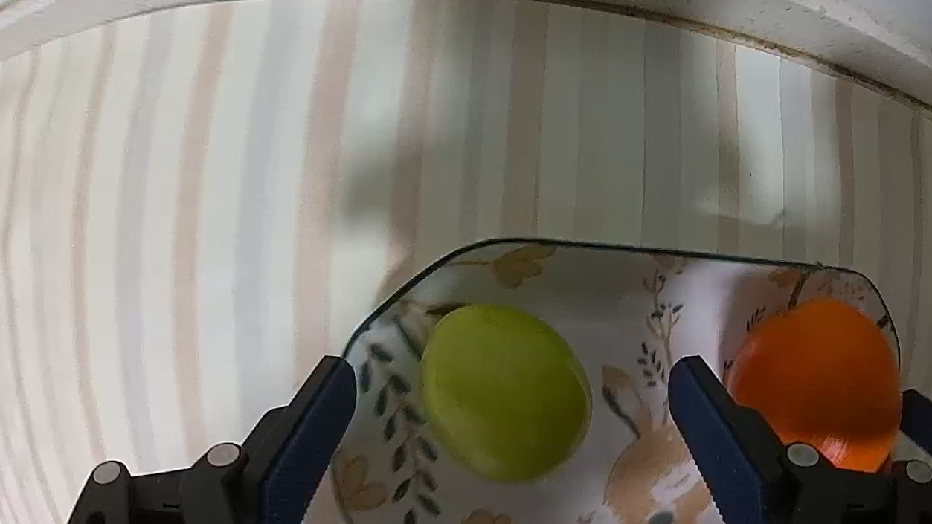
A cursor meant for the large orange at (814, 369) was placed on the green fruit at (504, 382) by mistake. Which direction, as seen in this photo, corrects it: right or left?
right

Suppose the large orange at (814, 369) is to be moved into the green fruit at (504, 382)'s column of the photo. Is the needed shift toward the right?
no

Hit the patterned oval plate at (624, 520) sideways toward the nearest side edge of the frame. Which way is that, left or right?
right

